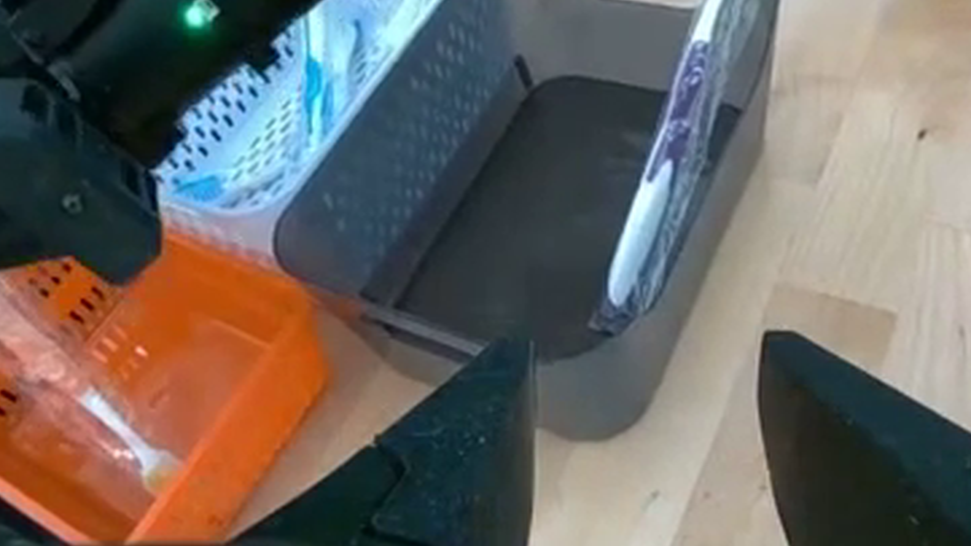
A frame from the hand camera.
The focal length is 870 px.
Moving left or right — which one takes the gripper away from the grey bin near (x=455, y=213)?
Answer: right
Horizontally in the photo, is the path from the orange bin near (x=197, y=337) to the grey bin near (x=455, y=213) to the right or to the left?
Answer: right
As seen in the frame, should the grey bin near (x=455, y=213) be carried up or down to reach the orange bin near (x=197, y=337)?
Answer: down
